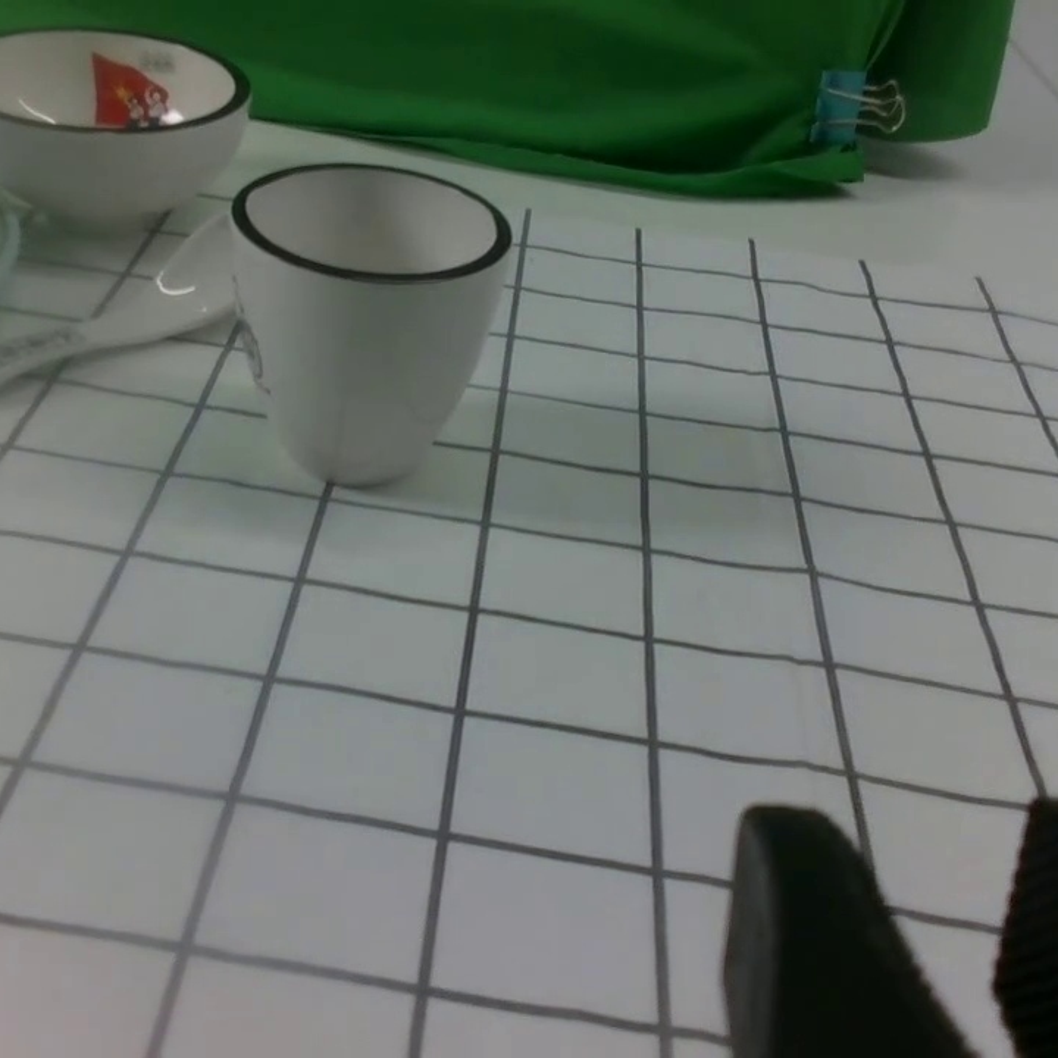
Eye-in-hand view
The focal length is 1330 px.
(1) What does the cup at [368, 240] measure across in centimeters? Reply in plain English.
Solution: A grasp on the cup at [368, 240] requires a jaw opening of about 6.8 cm.
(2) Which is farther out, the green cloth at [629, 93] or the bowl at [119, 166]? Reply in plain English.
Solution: In terms of distance to the camera, between the green cloth at [629, 93] and the bowl at [119, 166] the larger belongs to the green cloth.
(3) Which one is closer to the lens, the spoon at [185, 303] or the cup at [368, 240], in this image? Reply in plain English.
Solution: Of the cup at [368, 240] and the spoon at [185, 303], the one nearer the lens is the cup.
